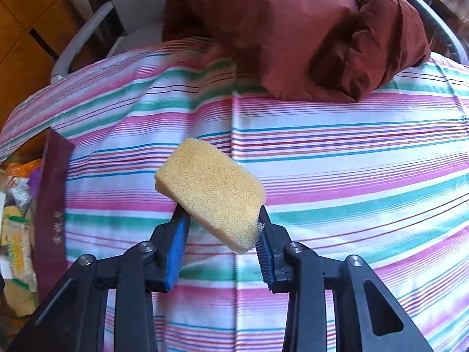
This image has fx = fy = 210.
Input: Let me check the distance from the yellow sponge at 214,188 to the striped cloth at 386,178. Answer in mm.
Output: Roughly 169 mm in a straight line.
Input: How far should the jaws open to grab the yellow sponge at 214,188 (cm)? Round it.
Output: It's about 4 cm across.
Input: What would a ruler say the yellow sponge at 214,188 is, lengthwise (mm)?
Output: close to 58 mm
